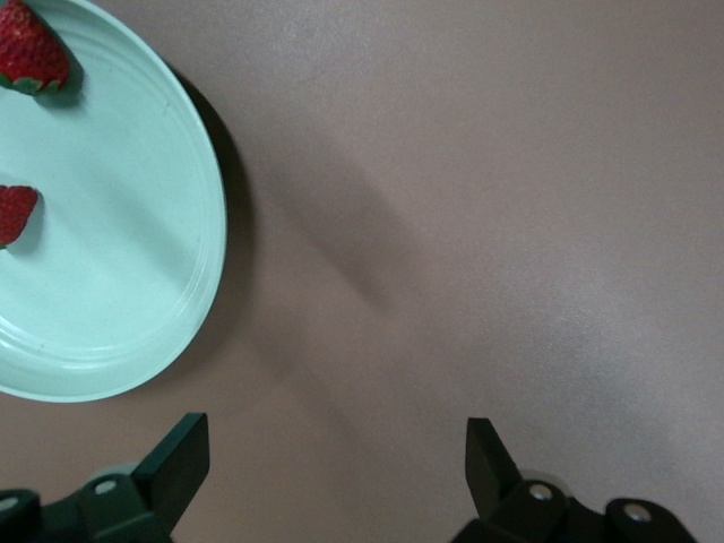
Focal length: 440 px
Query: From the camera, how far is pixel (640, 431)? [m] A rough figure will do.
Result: 0.23
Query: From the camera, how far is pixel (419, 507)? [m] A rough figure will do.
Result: 0.26
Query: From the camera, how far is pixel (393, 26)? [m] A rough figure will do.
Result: 0.20
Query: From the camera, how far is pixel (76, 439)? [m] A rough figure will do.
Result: 0.27
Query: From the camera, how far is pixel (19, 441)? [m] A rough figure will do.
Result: 0.27
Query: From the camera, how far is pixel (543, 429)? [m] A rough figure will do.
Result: 0.24
